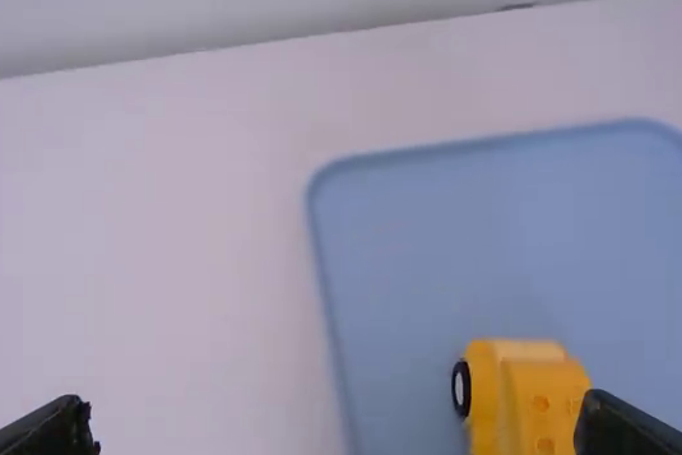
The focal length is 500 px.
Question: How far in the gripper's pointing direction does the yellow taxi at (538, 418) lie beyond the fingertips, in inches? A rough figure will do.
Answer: 3 in

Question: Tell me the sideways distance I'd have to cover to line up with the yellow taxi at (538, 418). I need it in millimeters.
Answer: 84 mm right

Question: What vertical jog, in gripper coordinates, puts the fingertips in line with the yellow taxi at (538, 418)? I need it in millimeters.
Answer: 82 mm down

